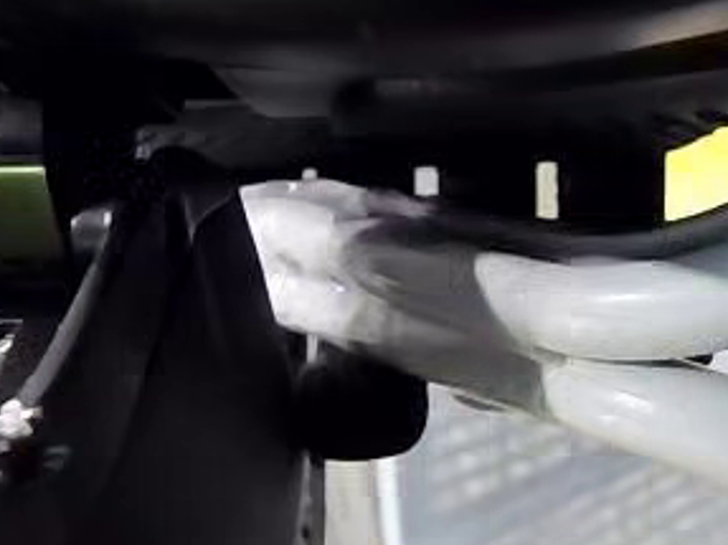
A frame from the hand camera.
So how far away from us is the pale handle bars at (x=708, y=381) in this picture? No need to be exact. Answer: I'd say 8 cm.
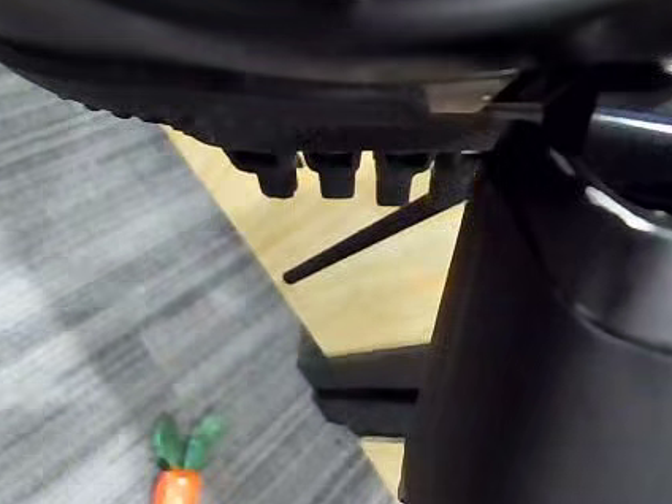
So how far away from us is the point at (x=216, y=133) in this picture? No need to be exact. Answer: I'd say 8 cm.
